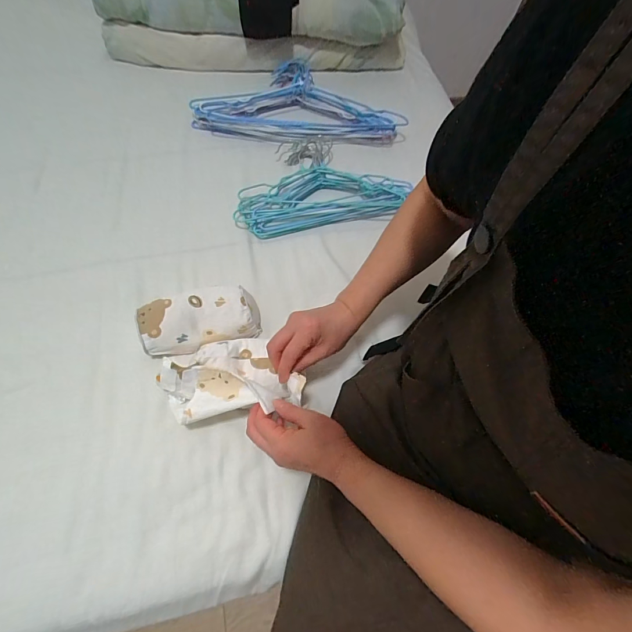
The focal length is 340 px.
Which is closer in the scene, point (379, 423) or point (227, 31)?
point (379, 423)

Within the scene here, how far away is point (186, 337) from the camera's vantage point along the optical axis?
0.465 meters

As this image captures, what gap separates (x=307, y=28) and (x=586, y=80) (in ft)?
2.619

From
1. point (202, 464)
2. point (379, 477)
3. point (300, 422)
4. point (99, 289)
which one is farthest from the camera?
point (99, 289)

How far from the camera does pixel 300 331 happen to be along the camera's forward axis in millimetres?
391

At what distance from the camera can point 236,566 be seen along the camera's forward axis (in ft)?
1.266

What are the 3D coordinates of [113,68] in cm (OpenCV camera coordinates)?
(-43.8, -53.6, 74.4)

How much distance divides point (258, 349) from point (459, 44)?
1.582 metres

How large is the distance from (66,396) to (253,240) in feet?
1.143

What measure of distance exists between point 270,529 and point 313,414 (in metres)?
0.158

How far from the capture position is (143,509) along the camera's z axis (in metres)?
0.397

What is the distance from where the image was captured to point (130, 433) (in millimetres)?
432

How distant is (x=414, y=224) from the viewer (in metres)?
0.407

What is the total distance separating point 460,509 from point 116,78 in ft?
3.180

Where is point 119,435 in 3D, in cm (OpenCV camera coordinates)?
(-24.4, 14.9, 42.9)

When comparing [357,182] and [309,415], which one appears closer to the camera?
[309,415]

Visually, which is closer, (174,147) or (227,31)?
(174,147)

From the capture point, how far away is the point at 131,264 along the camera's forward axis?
526 mm

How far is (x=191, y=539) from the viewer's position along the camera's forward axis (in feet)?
1.278

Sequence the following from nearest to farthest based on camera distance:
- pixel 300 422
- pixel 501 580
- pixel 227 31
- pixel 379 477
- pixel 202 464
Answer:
1. pixel 501 580
2. pixel 379 477
3. pixel 300 422
4. pixel 202 464
5. pixel 227 31

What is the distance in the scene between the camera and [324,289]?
1.901ft

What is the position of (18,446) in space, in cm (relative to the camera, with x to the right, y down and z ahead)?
(-35.5, 15.6, 41.1)

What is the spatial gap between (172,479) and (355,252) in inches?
16.98
